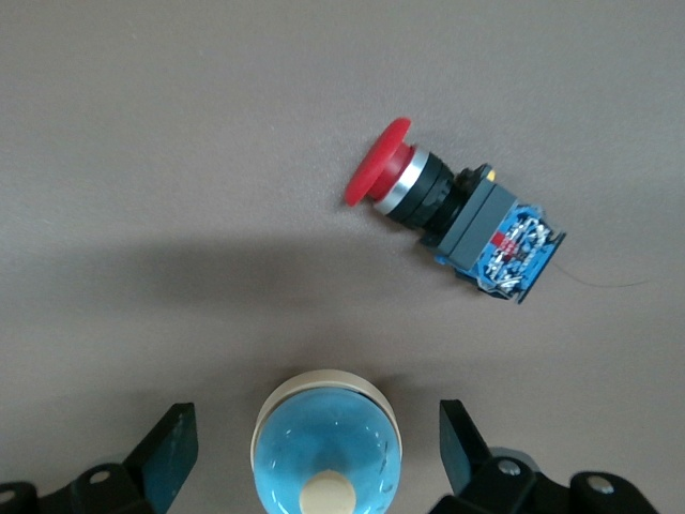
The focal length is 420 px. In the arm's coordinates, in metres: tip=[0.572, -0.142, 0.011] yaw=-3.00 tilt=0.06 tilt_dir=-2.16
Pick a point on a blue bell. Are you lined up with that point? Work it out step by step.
Blue bell: at (326, 455)
Where the gripper would land: (317, 409)
Error right in the image ≈ 0.004 m
Error up in the image ≈ -0.011 m
Image right, in the arm's axes = (cos(yaw), sin(yaw)) = (cos(-3.00), sin(-3.00)) = (-0.990, -0.141)
Image up, in the arm's axes = (-sin(yaw), cos(yaw)) = (0.141, -0.990)
Move = error right × image right + error up × image up = 0.004 × (-0.990, -0.141) + (-0.011) × (0.141, -0.990) = (-0.006, 0.010) m
Goal = tip + move = (0.572, -0.142) + (-0.006, 0.010) = (0.566, -0.132) m
Distance to move = √((-0.006)² + 0.010²) = 0.012 m
Lined up (within 0.02 m)? 0.012 < 0.02, so yes
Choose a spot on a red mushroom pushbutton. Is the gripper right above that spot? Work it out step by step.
Red mushroom pushbutton: at (450, 209)
Where the gripper would land: (317, 409)
Error right in the image ≈ 0.050 m
Error up in the image ≈ 0.078 m
Image right, in the arm's axes = (cos(yaw), sin(yaw)) = (cos(-3.00), sin(-3.00)) = (-0.990, -0.141)
Image up, in the arm's axes = (-sin(yaw), cos(yaw)) = (0.141, -0.990)
Move = error right × image right + error up × image up = 0.050 × (-0.990, -0.141) + 0.078 × (0.141, -0.990) = (-0.039, -0.084) m
Goal = tip + move = (0.572, -0.142) + (-0.039, -0.084) = (0.533, -0.226) m
Distance to move = √((-0.039)² + (-0.084)²) = 0.093 m
Lined up (within 0.02 m)? 0.093 ≥ 0.02, so no
